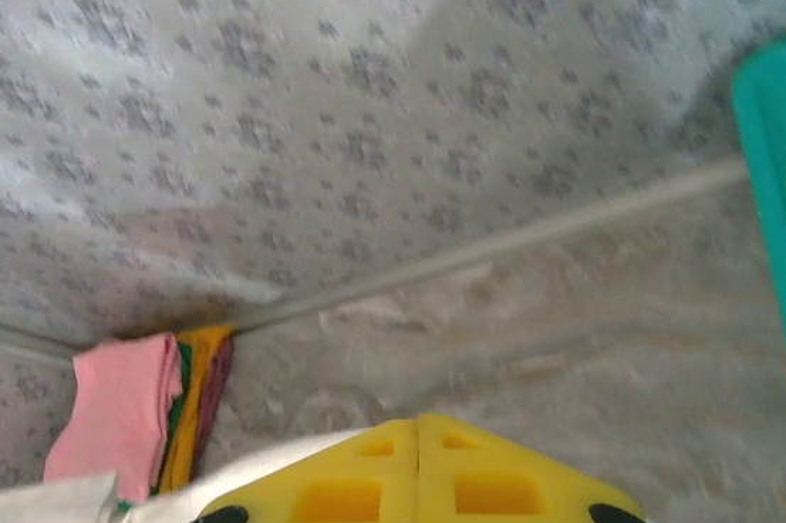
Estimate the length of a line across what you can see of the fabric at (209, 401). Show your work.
Actual size ≈ 13.9 cm
Endpoints: (195, 449), (229, 337)
Size in the image = sqrt((229 - 195)^2 + (449 - 337)^2) = 117 px
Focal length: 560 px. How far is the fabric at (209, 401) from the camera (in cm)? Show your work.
Depth = focal length * actual size / size in the image = 560 * 13.9 / 117 = 66.5 cm
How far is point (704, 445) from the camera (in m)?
0.377
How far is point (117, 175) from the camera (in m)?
0.498
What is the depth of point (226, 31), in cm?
36.4
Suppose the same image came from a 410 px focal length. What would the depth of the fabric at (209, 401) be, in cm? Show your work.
Depth = focal length * actual size / size in the image = 410 * 13.9 / 117 = 48.7 cm
